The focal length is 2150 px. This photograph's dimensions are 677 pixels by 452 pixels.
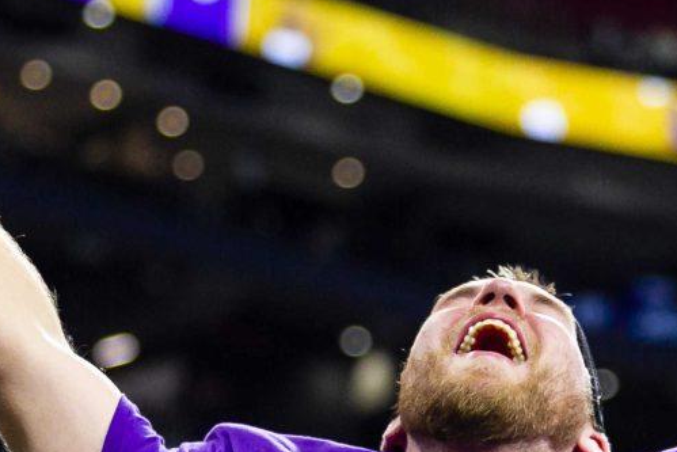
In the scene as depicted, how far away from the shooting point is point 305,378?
78.5 ft

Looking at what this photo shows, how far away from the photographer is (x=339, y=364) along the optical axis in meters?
24.3

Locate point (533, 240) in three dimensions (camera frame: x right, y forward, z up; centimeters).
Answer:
(223, 2446, -17)

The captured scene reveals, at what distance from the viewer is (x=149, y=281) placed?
76.4 feet

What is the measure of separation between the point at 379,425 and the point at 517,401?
20869 mm

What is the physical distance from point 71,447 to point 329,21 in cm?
1892

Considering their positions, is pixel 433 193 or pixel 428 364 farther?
pixel 433 193

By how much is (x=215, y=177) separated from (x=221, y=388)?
7.58ft

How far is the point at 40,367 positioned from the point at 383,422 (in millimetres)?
20427

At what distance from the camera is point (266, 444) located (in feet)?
9.38

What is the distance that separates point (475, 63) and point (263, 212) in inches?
115

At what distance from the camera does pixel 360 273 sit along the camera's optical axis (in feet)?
71.5

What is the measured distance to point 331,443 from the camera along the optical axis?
2790mm

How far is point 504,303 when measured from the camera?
3.04 metres

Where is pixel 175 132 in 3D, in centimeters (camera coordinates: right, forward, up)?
(-168, 2242, 97)

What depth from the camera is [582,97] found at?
22618 millimetres

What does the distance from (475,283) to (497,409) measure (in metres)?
0.35

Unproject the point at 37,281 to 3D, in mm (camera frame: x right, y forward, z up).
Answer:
(-406, 2920, -76)

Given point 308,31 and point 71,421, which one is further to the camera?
point 308,31

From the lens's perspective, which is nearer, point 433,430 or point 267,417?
point 433,430

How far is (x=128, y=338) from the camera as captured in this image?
930 inches
